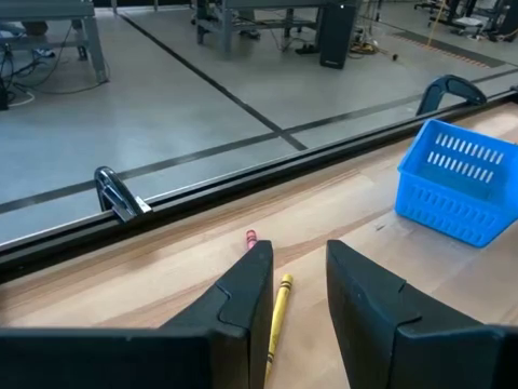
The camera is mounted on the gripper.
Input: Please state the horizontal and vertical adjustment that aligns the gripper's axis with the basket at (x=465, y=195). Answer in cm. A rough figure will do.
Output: 16 cm to the right, then 5 cm down
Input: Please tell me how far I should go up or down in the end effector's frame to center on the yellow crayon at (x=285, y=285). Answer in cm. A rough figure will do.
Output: 10 cm down
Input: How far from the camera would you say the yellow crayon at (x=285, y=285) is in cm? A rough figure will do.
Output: 28 cm
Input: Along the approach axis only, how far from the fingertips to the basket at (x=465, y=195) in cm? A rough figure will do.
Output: 20 cm
